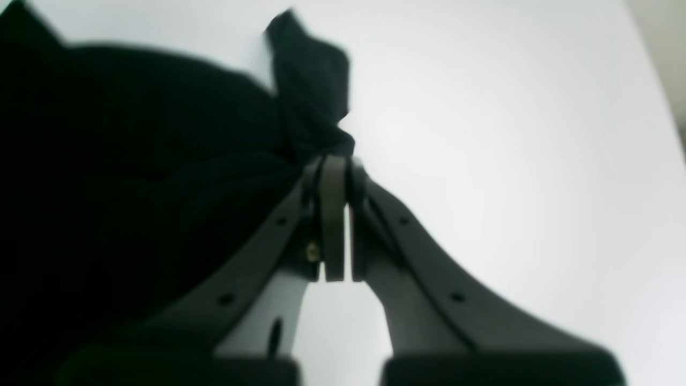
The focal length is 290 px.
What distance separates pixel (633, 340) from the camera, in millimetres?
257 mm
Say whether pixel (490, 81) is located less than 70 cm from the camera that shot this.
yes
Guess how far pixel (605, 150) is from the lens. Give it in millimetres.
332 mm
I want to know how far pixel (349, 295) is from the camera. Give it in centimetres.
23.1 cm
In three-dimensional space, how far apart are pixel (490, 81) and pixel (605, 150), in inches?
6.0 in
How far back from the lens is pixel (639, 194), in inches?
12.5 in
